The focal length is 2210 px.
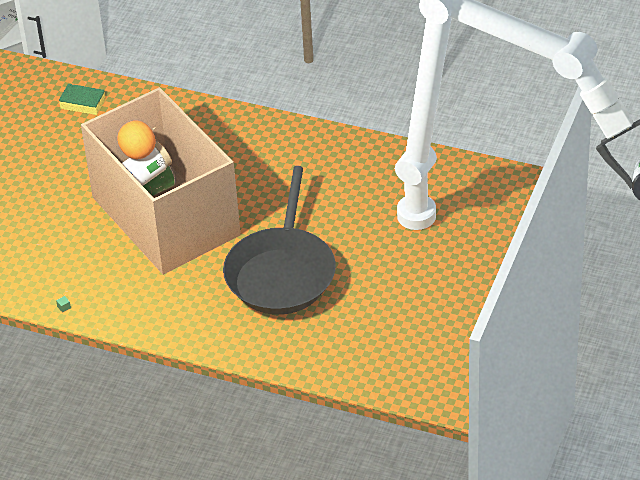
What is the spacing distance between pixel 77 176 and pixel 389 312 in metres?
0.82

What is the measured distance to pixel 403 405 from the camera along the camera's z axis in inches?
175.79

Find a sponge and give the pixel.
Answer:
(82, 99)

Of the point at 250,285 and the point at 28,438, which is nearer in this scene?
the point at 250,285

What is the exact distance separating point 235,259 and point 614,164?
2.835 ft

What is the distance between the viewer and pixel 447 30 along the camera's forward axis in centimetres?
441.0

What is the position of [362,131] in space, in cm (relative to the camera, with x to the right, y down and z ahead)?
(9.7, -24.8, 504.7)

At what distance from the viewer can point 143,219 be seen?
470.0 cm

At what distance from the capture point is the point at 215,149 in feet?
15.45

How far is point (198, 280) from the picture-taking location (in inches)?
186.50

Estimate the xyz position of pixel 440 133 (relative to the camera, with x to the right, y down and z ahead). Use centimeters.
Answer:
(33.9, -29.9, 620.9)

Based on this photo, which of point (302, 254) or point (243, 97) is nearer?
point (302, 254)

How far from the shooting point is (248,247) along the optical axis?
4.76m

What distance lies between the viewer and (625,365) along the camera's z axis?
5.57 m

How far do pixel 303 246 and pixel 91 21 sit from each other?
5.928 feet

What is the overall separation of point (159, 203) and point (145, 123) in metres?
0.33

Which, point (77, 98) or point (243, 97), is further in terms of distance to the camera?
point (243, 97)

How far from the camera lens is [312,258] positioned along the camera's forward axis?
4.76m
